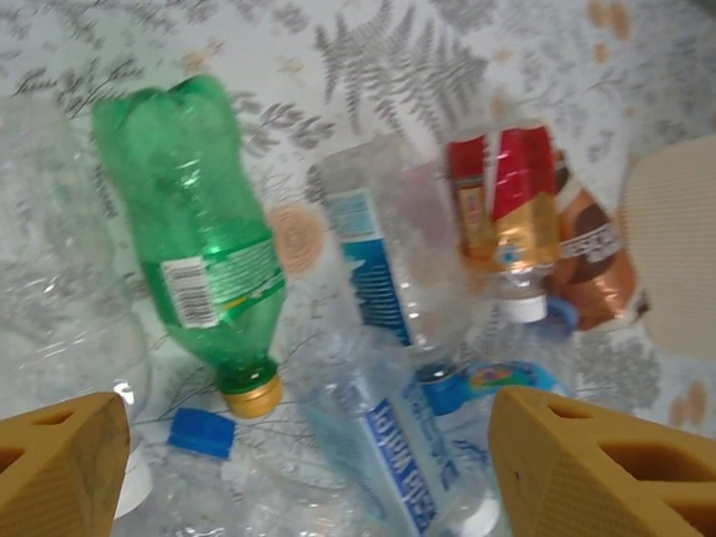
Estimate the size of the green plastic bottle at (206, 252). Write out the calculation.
Physical size ≈ 15.8 cm
Opposite edges: (152, 88), (261, 415)
Apparent size = √((261 − 152)² + (415 − 88)²) = 345 px
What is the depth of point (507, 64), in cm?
40.7
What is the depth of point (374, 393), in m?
0.250
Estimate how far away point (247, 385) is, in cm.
24.4
